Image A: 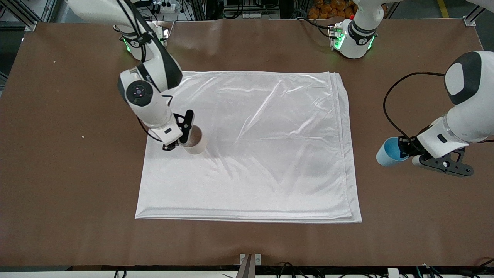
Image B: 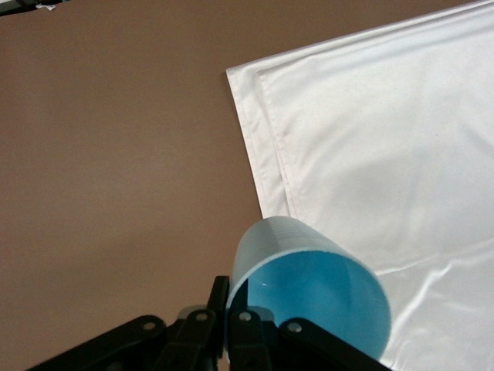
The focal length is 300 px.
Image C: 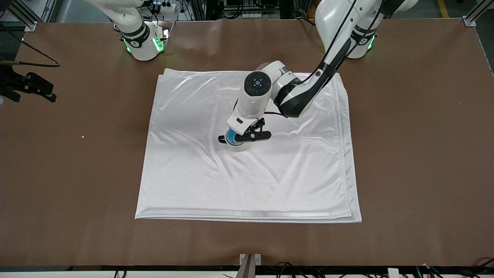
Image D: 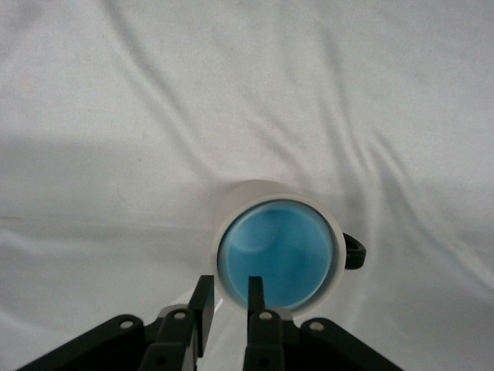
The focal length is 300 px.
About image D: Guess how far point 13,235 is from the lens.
263 millimeters.

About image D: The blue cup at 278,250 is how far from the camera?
255 millimeters.

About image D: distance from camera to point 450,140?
294 millimeters.

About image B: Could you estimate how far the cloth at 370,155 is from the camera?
454 millimeters.

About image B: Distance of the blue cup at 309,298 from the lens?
200 millimeters.

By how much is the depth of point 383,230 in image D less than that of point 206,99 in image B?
139 millimeters.

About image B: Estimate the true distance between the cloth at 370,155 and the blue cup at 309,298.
316 millimeters.

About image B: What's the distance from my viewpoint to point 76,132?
445 millimeters.

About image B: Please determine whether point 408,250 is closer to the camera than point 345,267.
No.

